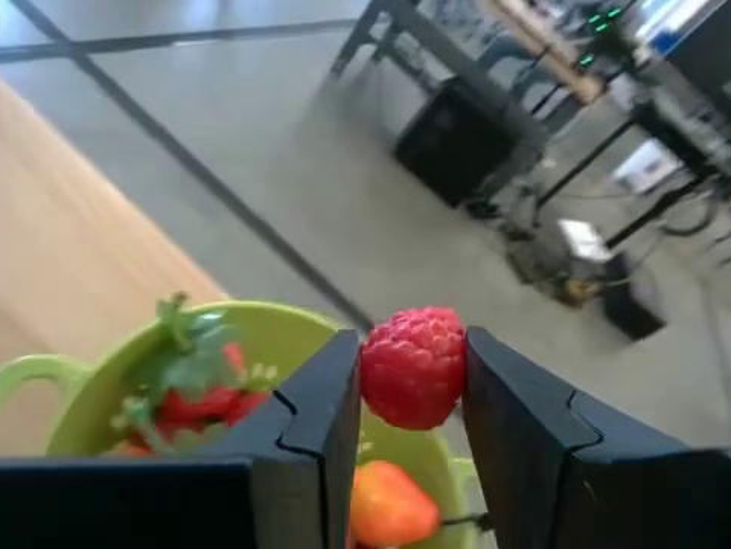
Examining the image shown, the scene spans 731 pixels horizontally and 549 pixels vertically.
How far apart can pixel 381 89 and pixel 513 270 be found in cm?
140.0

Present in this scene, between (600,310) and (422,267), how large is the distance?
4.586 ft

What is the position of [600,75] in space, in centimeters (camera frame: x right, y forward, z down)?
(129.2, 268.4, -109.1)

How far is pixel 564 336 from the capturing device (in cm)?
256.9

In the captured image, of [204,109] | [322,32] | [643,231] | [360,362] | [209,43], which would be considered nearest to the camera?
[360,362]

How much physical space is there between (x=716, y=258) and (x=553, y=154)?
3.033 metres

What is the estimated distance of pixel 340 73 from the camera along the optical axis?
9.724 feet

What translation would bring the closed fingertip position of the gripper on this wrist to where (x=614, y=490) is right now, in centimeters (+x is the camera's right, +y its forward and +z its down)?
(1.3, -6.0, 0.4)

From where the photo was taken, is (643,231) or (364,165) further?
(643,231)

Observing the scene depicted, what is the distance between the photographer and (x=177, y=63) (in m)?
2.157

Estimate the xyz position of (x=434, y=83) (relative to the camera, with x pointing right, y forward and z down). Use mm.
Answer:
(397, 2825, -1095)

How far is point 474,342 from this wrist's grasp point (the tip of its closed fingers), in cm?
1.7

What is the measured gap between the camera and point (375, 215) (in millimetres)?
2290

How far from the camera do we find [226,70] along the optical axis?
232.6cm

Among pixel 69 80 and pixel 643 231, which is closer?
pixel 69 80

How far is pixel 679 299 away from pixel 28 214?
4.447 m

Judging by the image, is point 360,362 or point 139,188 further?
point 139,188

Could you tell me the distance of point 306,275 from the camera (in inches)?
71.70

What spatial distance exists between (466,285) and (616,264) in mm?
1337

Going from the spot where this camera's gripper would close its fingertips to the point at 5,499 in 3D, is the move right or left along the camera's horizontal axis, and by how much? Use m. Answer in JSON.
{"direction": "left", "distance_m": 0.037}

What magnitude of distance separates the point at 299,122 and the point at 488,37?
128.1 centimetres

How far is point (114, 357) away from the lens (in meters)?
0.158

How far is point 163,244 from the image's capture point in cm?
28.2

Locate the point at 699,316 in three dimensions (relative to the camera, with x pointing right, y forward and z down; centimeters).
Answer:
(264.0, 385.8, 33.0)

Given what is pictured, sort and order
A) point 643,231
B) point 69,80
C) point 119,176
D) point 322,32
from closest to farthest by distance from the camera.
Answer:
point 119,176, point 69,80, point 322,32, point 643,231

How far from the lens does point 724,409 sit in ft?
10.075

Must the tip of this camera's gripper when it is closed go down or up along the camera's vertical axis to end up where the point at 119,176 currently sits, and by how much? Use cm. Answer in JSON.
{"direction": "up", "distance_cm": 33.9}
